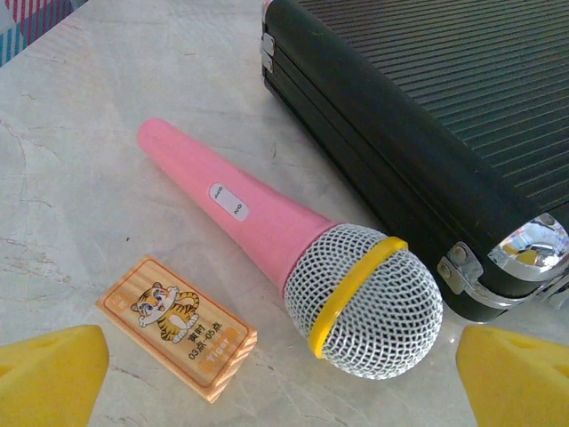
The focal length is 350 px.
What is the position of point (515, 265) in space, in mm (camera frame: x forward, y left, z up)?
(107, -73, -16)

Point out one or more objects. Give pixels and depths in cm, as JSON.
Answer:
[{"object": "pink microphone", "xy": [267, 240], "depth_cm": 13.7}]

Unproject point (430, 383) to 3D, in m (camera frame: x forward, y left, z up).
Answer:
(0.137, -0.060, -0.067)

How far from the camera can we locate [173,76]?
0.267m

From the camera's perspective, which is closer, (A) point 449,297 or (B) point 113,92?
(A) point 449,297

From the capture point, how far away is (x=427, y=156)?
0.420 ft

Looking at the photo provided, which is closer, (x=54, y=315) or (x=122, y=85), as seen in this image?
(x=54, y=315)

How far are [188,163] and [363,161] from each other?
85 mm

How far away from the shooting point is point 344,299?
0.348 feet

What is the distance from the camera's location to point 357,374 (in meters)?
0.112

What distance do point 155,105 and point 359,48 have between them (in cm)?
14.7

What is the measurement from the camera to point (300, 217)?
13.6 cm

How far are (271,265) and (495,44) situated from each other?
0.159 m

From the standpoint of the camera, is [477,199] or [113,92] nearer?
[477,199]

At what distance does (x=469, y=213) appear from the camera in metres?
0.115

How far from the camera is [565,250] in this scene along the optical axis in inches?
3.98

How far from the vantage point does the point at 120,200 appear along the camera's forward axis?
188 mm

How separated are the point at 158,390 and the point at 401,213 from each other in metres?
0.120
